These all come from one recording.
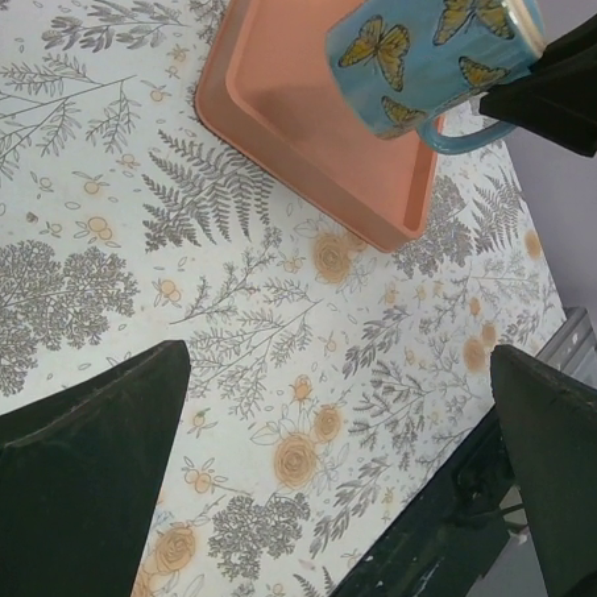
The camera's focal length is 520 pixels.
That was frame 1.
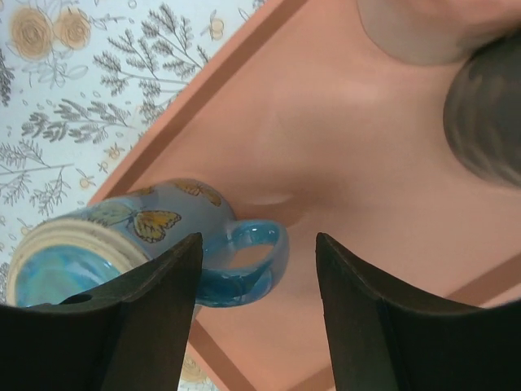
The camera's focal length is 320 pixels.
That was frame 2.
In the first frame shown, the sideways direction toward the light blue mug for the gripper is right.
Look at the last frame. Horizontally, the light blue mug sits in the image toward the left.
